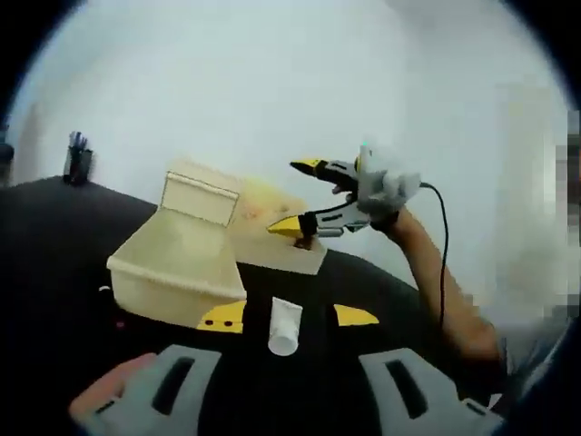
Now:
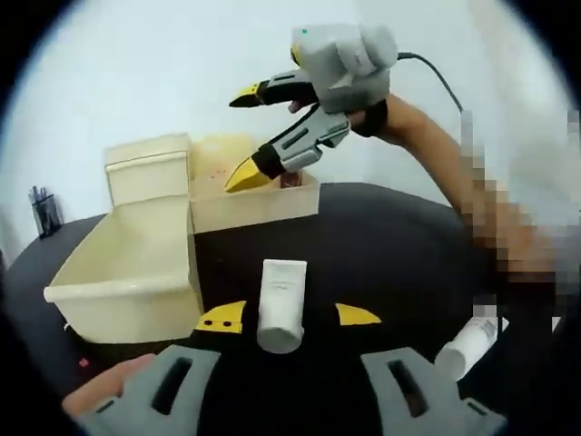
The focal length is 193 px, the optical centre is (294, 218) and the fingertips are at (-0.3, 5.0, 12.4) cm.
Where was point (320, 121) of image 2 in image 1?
[352, 212]
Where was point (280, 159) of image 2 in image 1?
[317, 226]
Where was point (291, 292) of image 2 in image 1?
[296, 319]
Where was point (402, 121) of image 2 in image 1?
[405, 226]
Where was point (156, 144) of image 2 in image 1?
[218, 178]
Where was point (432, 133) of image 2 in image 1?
[424, 242]
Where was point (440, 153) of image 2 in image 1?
[425, 257]
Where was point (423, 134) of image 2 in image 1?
[416, 241]
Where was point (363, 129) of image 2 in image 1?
[377, 225]
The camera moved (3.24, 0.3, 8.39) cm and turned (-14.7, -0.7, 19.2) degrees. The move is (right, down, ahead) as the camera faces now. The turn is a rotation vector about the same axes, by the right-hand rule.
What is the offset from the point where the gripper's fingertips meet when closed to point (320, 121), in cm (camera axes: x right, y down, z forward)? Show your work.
Same point in image 1: (352, 212)
Lens distortion: too large to triangulate
Depth by eye ≈ 14.7 cm
Right of the camera ≈ 2.2 cm
Down from the camera ≈ -8.2 cm
Offset = (right, down, depth) − fingertips = (2.2, -8.2, 14.7) − (-0.3, 5.0, 12.4) = (2.5, -13.2, 2.3) cm
Would the fingertips close on that exact spot? no
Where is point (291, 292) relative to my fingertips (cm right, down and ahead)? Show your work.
Same point in image 1: (296, 319)
Lens distortion: too large to triangulate
Depth by eye ≈ 11.9 cm
Right of the camera ≈ -0.2 cm
Down from the camera ≈ 4.8 cm
Offset = (right, down, depth) − fingertips = (-0.2, 4.8, 11.9) − (-0.3, 5.0, 12.4) = (0.1, -0.2, -0.5) cm
Would the fingertips close on that exact spot? yes
